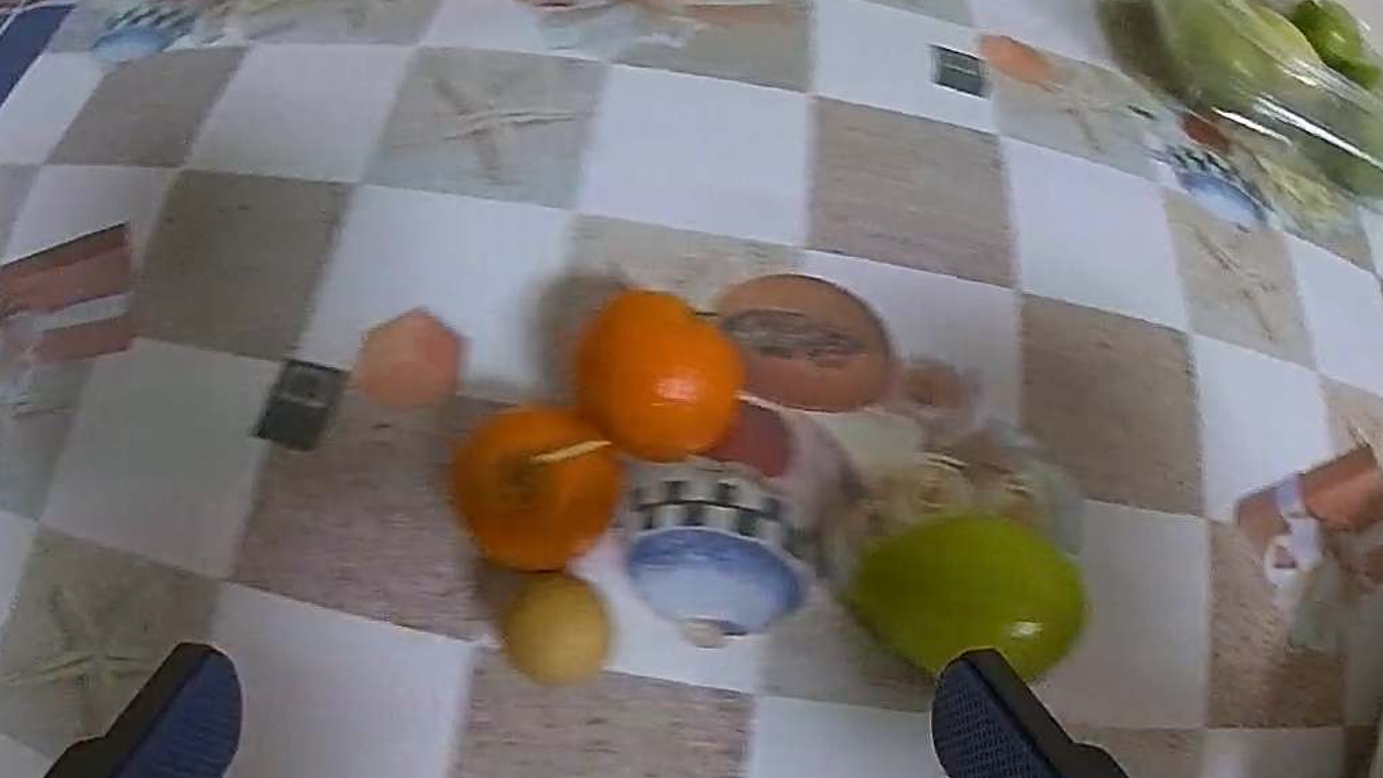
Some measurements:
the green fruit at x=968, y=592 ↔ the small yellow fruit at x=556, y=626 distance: 3.5 in
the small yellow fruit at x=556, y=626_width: 0.9 in
